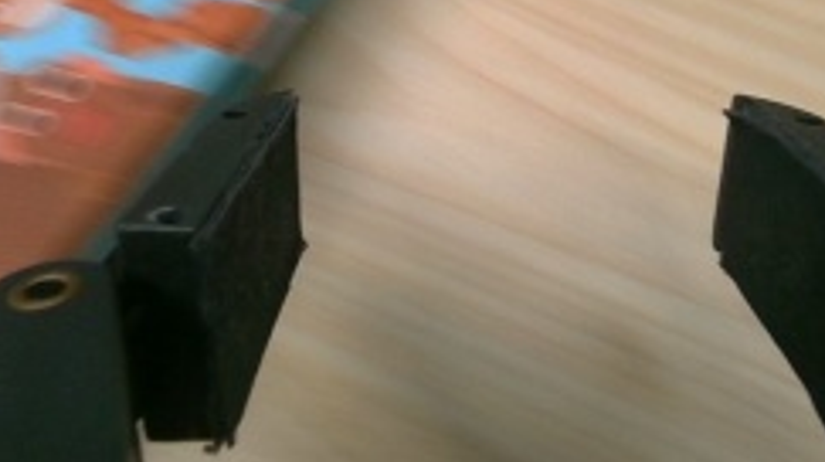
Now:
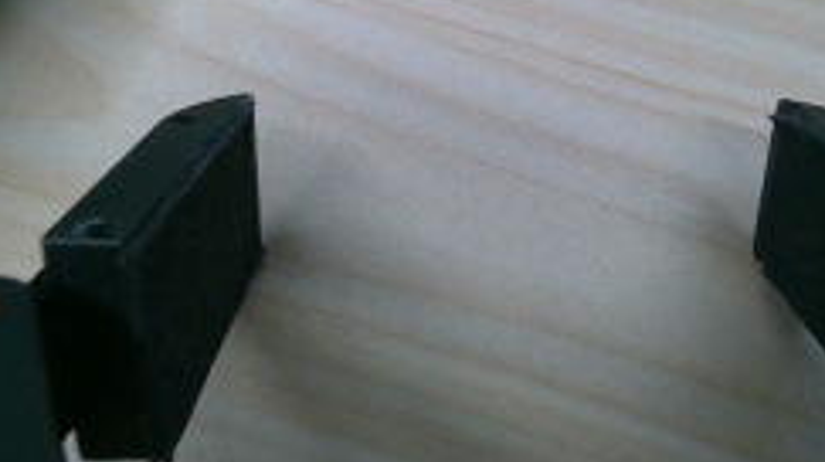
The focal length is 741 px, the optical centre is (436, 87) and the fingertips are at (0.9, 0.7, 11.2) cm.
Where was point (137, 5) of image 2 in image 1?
[431, 32]
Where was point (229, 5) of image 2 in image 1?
[505, 40]
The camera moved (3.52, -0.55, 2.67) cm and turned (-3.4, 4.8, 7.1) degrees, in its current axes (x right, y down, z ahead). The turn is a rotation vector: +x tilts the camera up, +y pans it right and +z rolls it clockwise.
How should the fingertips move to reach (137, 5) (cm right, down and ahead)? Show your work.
Same point in image 1: (431, 32)
Lens distortion: small
Without the rotation = (431, 32) rotated by (3.4, -4.8, -7.1) degrees = (359, -8)
Disparity in x = 359 − 137 = 222 px
Pixels from centre = 359 − 436 = -77 px
Depth = (focal length × move right − pixels from centre × move ahead) / disparity = (741 × 3.52 − (-77) × 2.67) / 222 = (2608.32 − (-205.59)) / 222 = 2813.91 / 222 = 12.7 cm
Right of the camera = (x − centre x) × depth / focal length = (137 − 436) × 12.7 / 741 = -5.1 cm
Down from the camera = (y − centre y) × depth / focal length = (5 − 87) × 12.7 / 741 = -1.4 cm
From the fingertips = (right, down, depth) − fingertips = (-5.1, -1.4, 12.7) − (0.9, 0.7, 11.2) = (-6.0, -2.1, 1.5) cm
Between the fingers? no
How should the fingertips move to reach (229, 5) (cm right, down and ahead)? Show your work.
Same point in image 1: (505, 40)
Lens distortion: small
Without the rotation = (505, 40) rotated by (3.4, -4.8, -7.1) degrees = (434, -8)
Disparity in x = 434 − 229 = 205 px
Pixels from centre = 434 − 436 = -2 px
Depth = (focal length × move right − pixels from centre × move ahead) / disparity = (741 × 3.52 − (-2) × 2.67) / 205 = (2608.32 − (-5.34)) / 205 = 2613.66 / 205 = 12.7 cm
Right of the camera = (x − centre x) × depth / focal length = (229 − 436) × 12.7 / 741 = -3.5 cm
Down from the camera = (y − centre y) × depth / focal length = (5 − 87) × 12.7 / 741 = -1.4 cm
From the fingertips = (right, down, depth) − fingertips = (-3.5, -1.4, 12.7) − (0.9, 0.7, 11.2) = (-4.4, -2.1, 1.5) cm
Between the fingers? no
